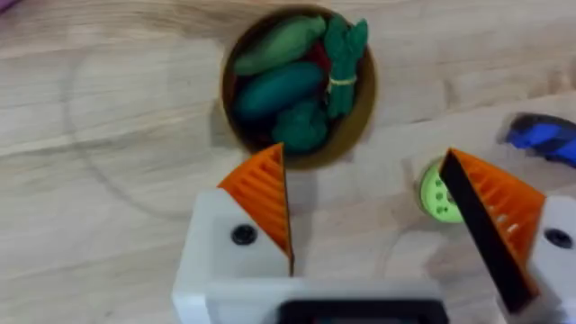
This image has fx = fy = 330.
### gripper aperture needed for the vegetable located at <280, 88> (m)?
0.036 m

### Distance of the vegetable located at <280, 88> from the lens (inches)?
11.7 in

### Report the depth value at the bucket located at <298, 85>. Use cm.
30.1 cm

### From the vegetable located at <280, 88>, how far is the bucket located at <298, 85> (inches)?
0.7 in

